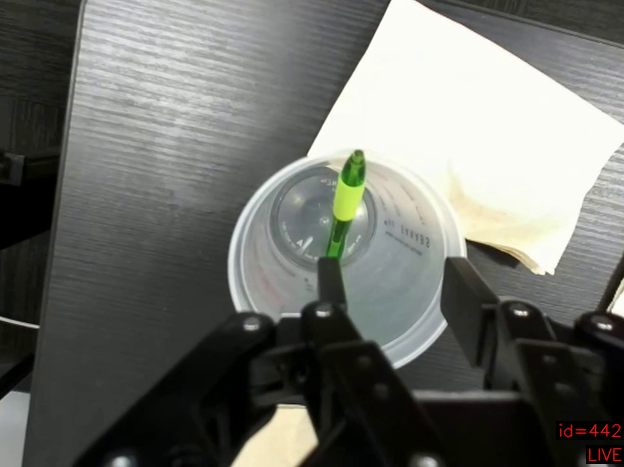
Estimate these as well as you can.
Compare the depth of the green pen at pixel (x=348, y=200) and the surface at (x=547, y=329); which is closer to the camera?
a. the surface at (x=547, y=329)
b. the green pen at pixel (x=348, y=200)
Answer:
a.
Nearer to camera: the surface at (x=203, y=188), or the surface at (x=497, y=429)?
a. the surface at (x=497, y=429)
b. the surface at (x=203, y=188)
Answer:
a.
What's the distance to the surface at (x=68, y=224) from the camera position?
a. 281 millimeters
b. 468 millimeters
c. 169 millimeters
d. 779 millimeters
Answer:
a.
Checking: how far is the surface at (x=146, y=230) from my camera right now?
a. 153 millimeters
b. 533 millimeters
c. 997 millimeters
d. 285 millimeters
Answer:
d.
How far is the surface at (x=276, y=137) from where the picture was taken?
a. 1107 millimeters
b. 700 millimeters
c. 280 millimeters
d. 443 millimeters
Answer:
c.
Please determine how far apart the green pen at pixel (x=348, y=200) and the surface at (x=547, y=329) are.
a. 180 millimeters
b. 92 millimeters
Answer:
b.
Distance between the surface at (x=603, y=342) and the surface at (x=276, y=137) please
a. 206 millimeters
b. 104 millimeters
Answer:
a.
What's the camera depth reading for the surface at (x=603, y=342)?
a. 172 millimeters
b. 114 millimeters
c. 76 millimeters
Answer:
b.
